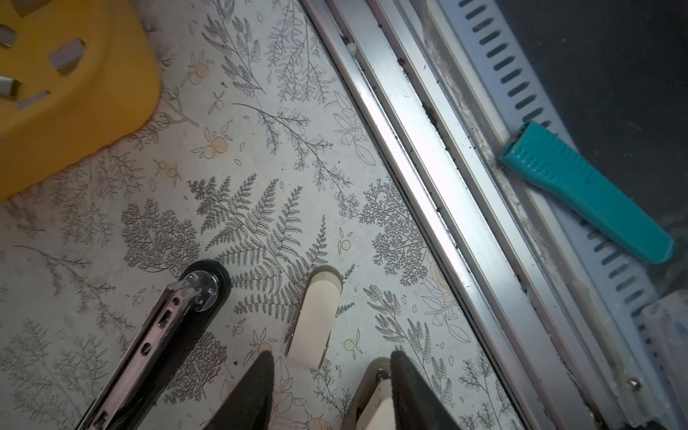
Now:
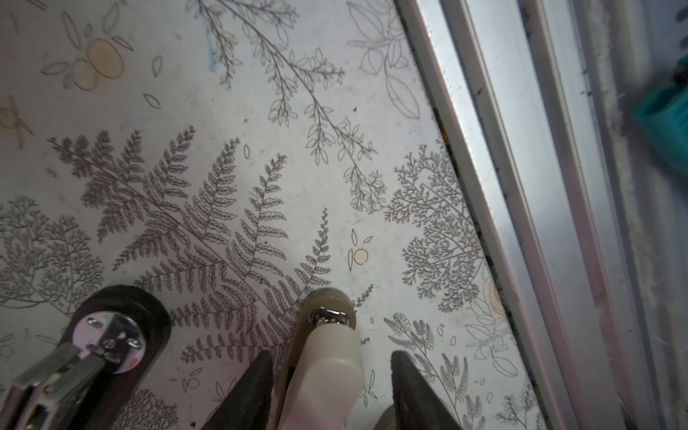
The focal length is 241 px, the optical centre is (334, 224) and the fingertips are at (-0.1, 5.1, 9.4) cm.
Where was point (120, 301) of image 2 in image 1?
[208, 265]
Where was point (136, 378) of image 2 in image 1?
[208, 317]
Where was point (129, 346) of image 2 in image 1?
[209, 293]
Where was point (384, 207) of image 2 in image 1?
[358, 214]
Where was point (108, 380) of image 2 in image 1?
[193, 316]
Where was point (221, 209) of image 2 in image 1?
[266, 215]
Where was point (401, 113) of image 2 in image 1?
[364, 162]
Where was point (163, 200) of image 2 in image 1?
[236, 211]
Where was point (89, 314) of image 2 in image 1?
[191, 271]
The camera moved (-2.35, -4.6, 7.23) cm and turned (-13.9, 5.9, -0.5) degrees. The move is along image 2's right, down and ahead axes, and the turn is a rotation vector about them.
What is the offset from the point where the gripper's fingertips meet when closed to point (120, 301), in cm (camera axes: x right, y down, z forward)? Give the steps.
Match in image 1: (208, 265)
Lens distortion: small
With the camera's turn undone = (208, 265) rotated by (13.9, -5.9, 0.5) degrees = (176, 205)
Disparity in y = 205 - 301 = -96 px
Pixels from centre = 205 - 224 = -19 px
Depth = (focal length × move down - pixels from centre × move ahead) / disparity = (241 × (-4.6) - (-19) × 7.23) / (-96) = (-1108.6 - (-137.37)) / (-96) = -971.23 / (-96) = 10.1 cm
Right of the camera ≈ -9.0 cm
Down from the camera ≈ 3.0 cm
Offset = (right, down, depth) - fingertips = (-9.0, 3.0, 10.1) - (-0.1, 5.1, 9.4) = (-8.9, -2.1, 0.7) cm
If I closed now, would that point be between the fingertips? no
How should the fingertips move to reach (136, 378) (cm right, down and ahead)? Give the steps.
Match in image 1: (208, 317)
Lens distortion: small
With the camera's turn undone = (208, 317) rotated by (13.9, -5.9, 0.5) degrees = (183, 257)
Disparity in y = 257 - 378 = -121 px
Pixels from centre = 257 - 224 = 33 px
Depth = (focal length × move down - pixels from centre × move ahead) / disparity = (241 × (-4.6) - 33 × 7.23) / (-121) = (-1108.6 - 238.59) / (-121) = -1347.19 / (-121) = 11.1 cm
Right of the camera ≈ -9.1 cm
Down from the camera ≈ 6.6 cm
Offset = (right, down, depth) - fingertips = (-9.1, 6.6, 11.1) - (-0.1, 5.1, 9.4) = (-9.0, 1.5, 1.7) cm
If I closed now, would that point be between the fingertips? no
